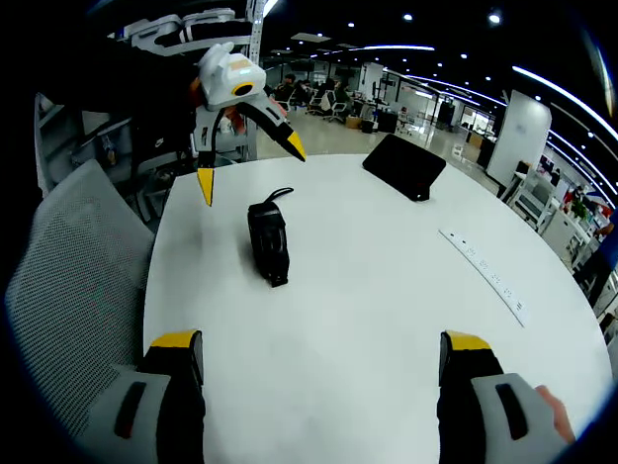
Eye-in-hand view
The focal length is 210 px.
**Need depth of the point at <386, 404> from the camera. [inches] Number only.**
6.3

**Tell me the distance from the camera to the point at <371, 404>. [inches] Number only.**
6.3

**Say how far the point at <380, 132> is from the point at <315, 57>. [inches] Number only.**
122.7

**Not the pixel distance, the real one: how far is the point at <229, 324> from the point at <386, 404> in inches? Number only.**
8.2

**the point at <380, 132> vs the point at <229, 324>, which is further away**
point at <380, 132>

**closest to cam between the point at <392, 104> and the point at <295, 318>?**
point at <295, 318>

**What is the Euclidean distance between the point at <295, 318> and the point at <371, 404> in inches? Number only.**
5.5

